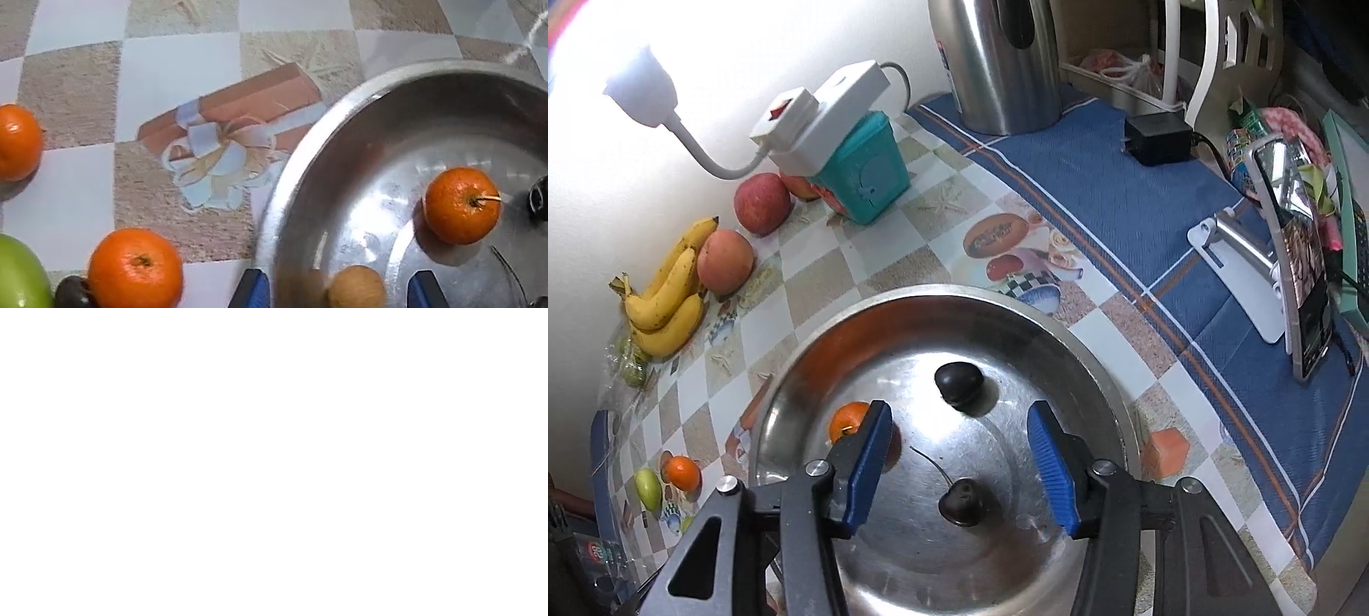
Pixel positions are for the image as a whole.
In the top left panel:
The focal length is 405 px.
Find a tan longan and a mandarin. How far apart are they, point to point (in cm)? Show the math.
Tan longan: pixel (356, 294), depth ≈ 15.8 cm
Mandarin: pixel (461, 205), depth ≈ 17.4 cm
Offset in the image plane ≈ 5.9 cm
Depth offset = 17.4 - 15.8 = 1.6 cm
Total distance = √(offset in the image plane² + depth offset²) = √(5.9² + 1.6²) = 6.1 cm
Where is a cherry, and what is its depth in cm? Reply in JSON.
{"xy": [74, 304], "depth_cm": 13.5}
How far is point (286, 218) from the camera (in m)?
0.154
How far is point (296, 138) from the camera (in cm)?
19.9
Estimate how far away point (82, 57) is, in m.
0.188
